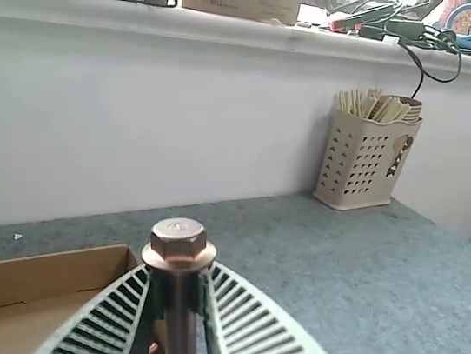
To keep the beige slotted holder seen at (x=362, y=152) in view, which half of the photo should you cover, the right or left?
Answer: left
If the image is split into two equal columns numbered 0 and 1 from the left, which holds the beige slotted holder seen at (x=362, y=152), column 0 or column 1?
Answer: column 1
